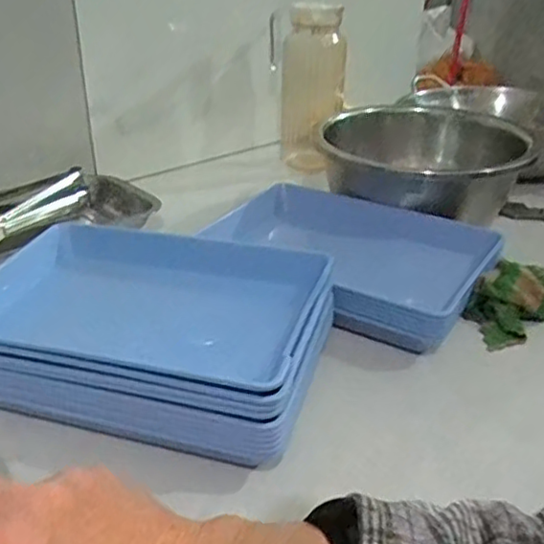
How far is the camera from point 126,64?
0.85 m

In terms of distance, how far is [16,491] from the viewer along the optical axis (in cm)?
27.6

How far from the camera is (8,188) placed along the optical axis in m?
0.79

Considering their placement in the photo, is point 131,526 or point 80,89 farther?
point 80,89

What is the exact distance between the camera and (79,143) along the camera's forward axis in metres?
0.86

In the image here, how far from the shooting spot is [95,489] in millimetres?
281

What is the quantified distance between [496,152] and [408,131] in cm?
10.0

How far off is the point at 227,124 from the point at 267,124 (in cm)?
8.0

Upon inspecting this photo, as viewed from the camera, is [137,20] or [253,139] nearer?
[137,20]

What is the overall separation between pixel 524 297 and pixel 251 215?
301 millimetres

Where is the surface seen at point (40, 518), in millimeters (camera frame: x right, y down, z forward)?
(-94, 100, 258)

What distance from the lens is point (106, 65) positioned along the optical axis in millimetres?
842

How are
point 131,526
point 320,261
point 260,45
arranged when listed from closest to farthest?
point 131,526 → point 320,261 → point 260,45

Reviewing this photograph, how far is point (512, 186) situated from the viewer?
0.74m

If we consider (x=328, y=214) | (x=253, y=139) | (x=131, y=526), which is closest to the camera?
(x=131, y=526)

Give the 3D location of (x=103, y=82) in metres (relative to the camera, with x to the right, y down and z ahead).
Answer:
(-0.220, -0.248, 0.850)

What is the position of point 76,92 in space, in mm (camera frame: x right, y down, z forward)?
(-253, -232, 836)

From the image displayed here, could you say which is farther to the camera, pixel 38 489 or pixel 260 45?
pixel 260 45

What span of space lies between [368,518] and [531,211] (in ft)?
1.74

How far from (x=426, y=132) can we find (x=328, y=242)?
174 millimetres

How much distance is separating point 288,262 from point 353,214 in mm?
154

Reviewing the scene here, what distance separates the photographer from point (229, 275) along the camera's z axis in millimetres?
564

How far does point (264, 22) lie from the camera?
0.93 m
